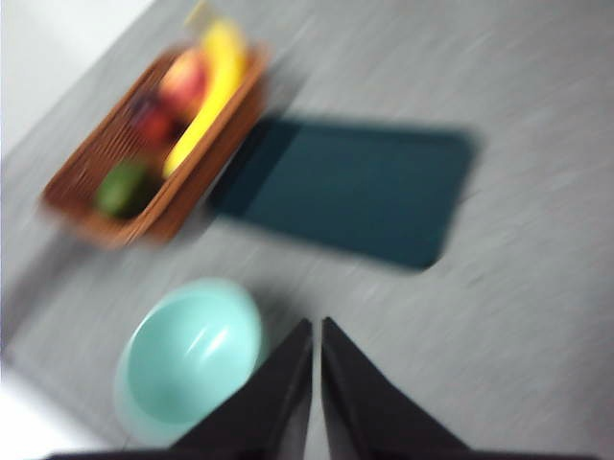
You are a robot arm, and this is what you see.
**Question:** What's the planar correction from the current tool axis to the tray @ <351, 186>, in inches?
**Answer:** right: 1.5 and down: 1.8

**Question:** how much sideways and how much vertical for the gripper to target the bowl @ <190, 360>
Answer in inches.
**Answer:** left: 4.4 and down: 7.0

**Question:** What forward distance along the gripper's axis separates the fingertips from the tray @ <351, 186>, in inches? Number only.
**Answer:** 12.4

